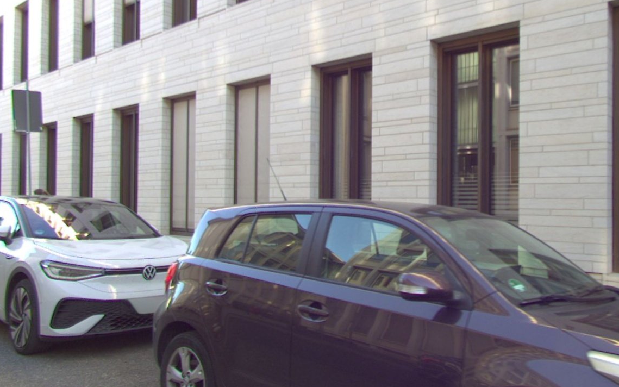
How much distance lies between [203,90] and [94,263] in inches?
255

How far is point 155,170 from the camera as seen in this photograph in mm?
12785

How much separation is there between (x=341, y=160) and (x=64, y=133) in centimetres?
1024

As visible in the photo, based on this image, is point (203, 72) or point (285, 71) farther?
point (203, 72)

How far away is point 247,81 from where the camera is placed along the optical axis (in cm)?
1053

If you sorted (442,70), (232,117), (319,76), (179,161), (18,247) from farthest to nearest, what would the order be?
(179,161), (232,117), (319,76), (442,70), (18,247)

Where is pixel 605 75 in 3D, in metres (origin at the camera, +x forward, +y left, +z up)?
(5.71, -3.30, 1.28)

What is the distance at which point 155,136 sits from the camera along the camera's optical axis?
12771 millimetres

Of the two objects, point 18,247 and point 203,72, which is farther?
point 203,72

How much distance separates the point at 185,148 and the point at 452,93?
22.0ft

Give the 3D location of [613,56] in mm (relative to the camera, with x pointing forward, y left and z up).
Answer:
(5768, -3444, 1510)

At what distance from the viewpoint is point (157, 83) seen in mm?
12739

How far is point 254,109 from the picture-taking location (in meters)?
10.6

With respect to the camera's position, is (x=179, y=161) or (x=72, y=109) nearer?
(x=179, y=161)

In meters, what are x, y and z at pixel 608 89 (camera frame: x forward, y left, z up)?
(5.68, -3.33, 1.12)

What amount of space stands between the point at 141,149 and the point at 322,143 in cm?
572

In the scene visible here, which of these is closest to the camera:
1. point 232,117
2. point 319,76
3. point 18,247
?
point 18,247

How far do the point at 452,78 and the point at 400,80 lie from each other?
76 cm

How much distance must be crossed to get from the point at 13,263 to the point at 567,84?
626cm

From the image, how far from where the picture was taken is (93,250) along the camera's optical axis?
5.82m

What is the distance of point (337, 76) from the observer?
9.47 m

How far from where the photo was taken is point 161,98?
12662 millimetres

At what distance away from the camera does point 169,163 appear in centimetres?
1270
